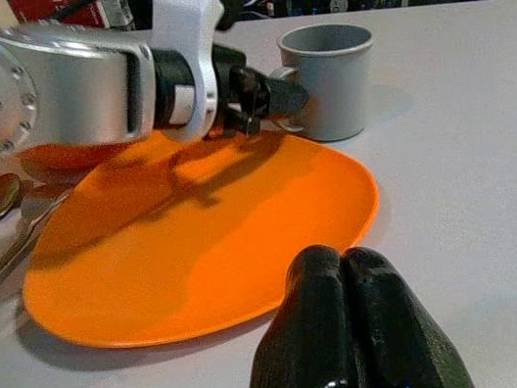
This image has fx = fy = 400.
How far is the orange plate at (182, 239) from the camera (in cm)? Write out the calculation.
True size ≈ 20.7 cm
Opposite edges: (39, 239), (361, 239)
Size in pixels = 361 - 39 = 322 px
Distance from the camera = focal length * true size / size in pixels = 400 * 20.7 / 322 = 25.7 cm
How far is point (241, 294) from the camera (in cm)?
22.6
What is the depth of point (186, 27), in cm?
22.8
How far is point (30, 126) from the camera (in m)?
0.183
